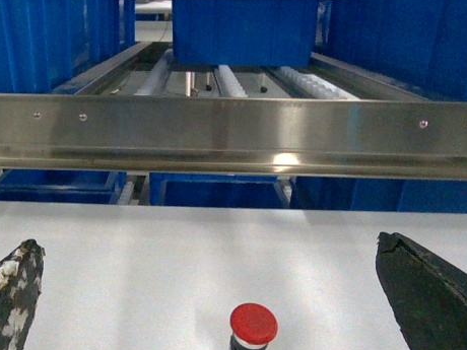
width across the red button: 4 centimetres.
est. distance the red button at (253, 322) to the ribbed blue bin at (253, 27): 74 centimetres.
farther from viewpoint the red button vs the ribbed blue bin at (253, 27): The ribbed blue bin.
